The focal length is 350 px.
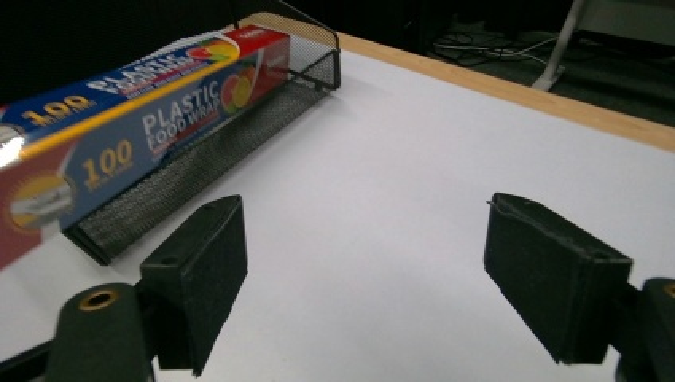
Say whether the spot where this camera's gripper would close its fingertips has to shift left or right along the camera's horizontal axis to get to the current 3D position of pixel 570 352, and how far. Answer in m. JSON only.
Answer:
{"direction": "right", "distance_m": 0.039}

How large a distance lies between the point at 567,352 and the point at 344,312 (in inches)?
7.26

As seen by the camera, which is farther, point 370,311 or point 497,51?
point 497,51

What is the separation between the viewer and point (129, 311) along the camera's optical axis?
5.8cm

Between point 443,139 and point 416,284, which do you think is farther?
point 443,139

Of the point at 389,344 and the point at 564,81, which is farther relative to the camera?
the point at 564,81

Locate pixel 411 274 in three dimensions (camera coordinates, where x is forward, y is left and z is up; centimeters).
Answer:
(25.9, -5.6, -6.3)

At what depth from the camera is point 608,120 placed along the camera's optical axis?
0.382 m

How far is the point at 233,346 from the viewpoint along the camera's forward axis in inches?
9.03

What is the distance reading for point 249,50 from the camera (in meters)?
0.324

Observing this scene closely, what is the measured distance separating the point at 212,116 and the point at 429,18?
1792 mm

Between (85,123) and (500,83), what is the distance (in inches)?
17.42

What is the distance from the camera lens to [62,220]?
8.74 inches

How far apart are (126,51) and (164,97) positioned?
0.326 meters

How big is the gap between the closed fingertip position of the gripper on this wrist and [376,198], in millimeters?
199

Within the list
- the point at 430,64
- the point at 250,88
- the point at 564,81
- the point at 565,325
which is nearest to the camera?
the point at 565,325

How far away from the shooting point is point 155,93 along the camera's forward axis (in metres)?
0.250

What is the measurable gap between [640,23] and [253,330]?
6.057 ft

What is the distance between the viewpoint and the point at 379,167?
33.5cm

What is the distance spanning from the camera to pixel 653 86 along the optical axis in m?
1.599

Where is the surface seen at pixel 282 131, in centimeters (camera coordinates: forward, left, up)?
(38.0, 5.9, 6.5)

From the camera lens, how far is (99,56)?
1.570ft

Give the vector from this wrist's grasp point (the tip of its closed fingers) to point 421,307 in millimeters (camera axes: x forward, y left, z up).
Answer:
(129, -50, -75)

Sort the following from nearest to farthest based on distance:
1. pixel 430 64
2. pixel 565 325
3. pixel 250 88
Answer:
pixel 565 325, pixel 250 88, pixel 430 64

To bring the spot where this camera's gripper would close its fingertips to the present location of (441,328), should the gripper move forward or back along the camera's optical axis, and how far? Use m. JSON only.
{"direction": "forward", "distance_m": 0.119}

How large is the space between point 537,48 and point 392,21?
0.852 m

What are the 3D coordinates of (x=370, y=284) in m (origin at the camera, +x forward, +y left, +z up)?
(0.255, -0.024, -0.069)
